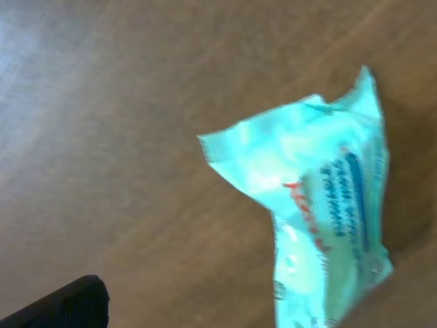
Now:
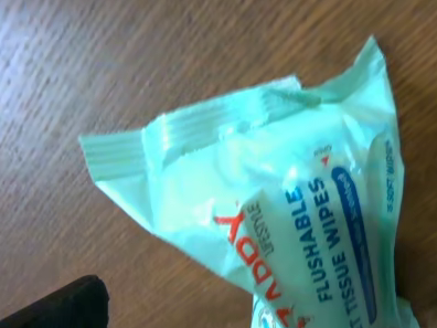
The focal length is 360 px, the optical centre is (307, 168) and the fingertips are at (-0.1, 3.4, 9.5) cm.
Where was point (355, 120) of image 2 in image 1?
[358, 123]
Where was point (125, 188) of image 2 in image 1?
[227, 167]
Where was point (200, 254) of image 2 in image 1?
[273, 205]
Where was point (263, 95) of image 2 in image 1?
[302, 108]
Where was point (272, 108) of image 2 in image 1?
[307, 116]
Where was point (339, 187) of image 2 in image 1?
[350, 165]
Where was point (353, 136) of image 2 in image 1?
[357, 133]
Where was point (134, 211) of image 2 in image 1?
[234, 181]
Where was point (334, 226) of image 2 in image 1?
[346, 189]
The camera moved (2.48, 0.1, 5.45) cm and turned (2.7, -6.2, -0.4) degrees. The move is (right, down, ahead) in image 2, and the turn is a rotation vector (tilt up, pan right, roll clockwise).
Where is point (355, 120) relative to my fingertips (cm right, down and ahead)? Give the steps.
In image 1: (358, 123)
Lens distortion: small
With the camera's turn undone = (358, 123) rotated by (-2.7, 6.2, 0.4) degrees = (398, 140)
Disparity in x = 398 − 355 = 43 px
Pixels from centre = 398 − 307 = 91 px
Depth = (focal length × move right − pixels from centre × move ahead) ÷ disparity = (360 × 2.48 − 91 × 5.45) ÷ 43 = (892.8 − 495.95) ÷ 43 = 396.85 ÷ 43 = 9.2 cm
Right of the camera = (x − centre x) × depth ÷ focal length = (355 − 307) × 9.2 ÷ 360 = 1.2 cm
Down from the camera = (y − centre y) × depth ÷ focal length = (120 − 168) × 9.2 ÷ 360 = -1.2 cm
Offset = (right, down, depth) − fingertips = (1.2, -1.2, 9.2) − (-0.1, 3.4, 9.5) = (1.3, -4.6, -0.3) cm
If I closed now, would that point be between the fingertips? no
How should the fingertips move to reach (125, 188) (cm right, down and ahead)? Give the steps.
In image 1: (227, 167)
Lens distortion: small
With the camera's turn undone = (227, 167) rotated by (-2.7, 6.2, 0.4) degrees = (267, 183)
Disparity in x = 267 − 125 = 142 px
Pixels from centre = 267 − 307 = -40 px
Depth = (focal length × move right − pixels from centre × move ahead) ÷ disparity = (360 × 2.48 − (-40) × 5.45) ÷ 142 = (892.8 − (-218)) ÷ 142 = 1110.8 ÷ 142 = 7.8 cm
Right of the camera = (x − centre x) × depth ÷ focal length = (125 − 307) × 7.8 ÷ 360 = -3.9 cm
Down from the camera = (y − centre y) × depth ÷ focal length = (188 − 168) × 7.8 ÷ 360 = 0.4 cm
Offset = (right, down, depth) − fingertips = (-3.9, 0.4, 7.8) − (-0.1, 3.4, 9.5) = (-3.8, -3.0, -1.7) cm
If I closed now, would that point be between the fingertips? no
